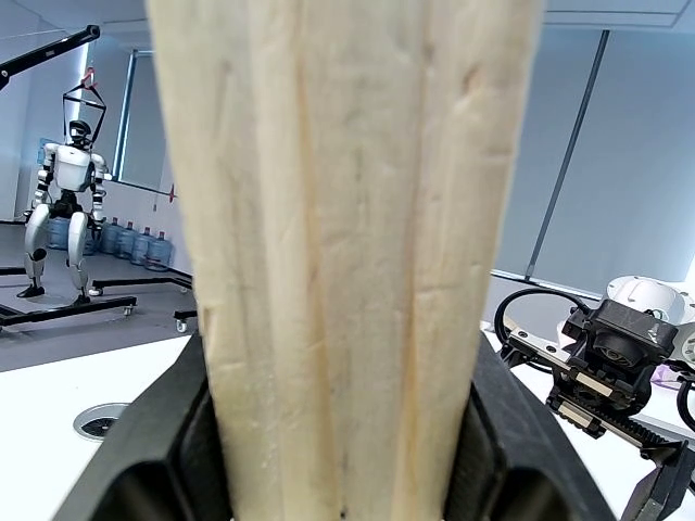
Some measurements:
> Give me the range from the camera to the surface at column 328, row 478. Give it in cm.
About 6.0 cm.
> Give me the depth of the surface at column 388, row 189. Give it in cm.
I'd estimate 4.5 cm.
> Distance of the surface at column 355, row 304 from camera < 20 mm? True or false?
false
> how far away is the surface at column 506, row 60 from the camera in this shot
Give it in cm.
The depth is 4.3 cm.
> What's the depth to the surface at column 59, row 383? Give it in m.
Approximately 0.325 m.
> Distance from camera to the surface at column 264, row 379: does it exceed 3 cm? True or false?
true
